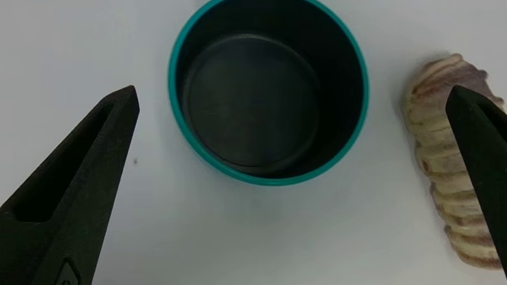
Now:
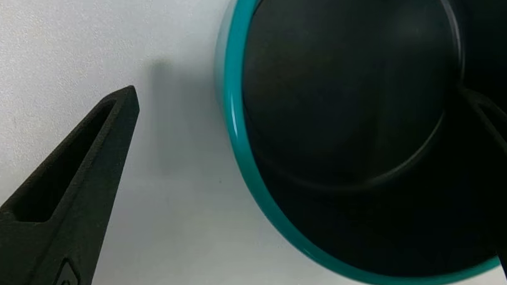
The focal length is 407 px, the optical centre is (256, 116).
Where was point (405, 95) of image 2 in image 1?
[293, 108]
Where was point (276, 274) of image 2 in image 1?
[254, 240]
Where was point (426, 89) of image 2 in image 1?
[304, 101]
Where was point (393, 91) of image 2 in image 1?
[284, 108]
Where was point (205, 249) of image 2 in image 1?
[203, 234]
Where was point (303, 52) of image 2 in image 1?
[225, 101]
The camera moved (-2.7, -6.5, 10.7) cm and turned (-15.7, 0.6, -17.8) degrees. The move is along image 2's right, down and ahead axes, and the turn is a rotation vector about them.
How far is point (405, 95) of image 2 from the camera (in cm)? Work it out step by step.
Match in image 1: (293, 108)
Lens distortion: small
With the camera's turn undone = (293, 108) rotated by (15.7, -0.6, 17.8) degrees = (309, 7)
Shift in x = 309 − 405 = -96 px
Pixels from centre = 309 − 256 = 53 px
Depth = (focal length × move right − pixels from centre × move ahead) ÷ shift = (407 × (-2.7) − 53 × 10.7) ÷ (-96) = (-1098.9 − 567.1) ÷ (-96) = -1666 ÷ (-96) = 17.4 cm
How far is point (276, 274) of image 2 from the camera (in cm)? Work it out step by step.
Match in image 1: (254, 240)
Lens distortion: small
With the camera's turn undone = (254, 240) rotated by (15.7, -0.6, 17.8) degrees = (231, 120)
Shift in y = 120 − 274 = -154 px
Pixels from centre = 120 − 116 = 4 px
Depth = (focal length × move down − pixels from centre × move ahead) ÷ shift = (407 × (-6.5) − 4 × 10.7) ÷ (-154) = (-2645.5 − 42.8) ÷ (-154) = -2688.3 ÷ (-154) = 17.5 cm
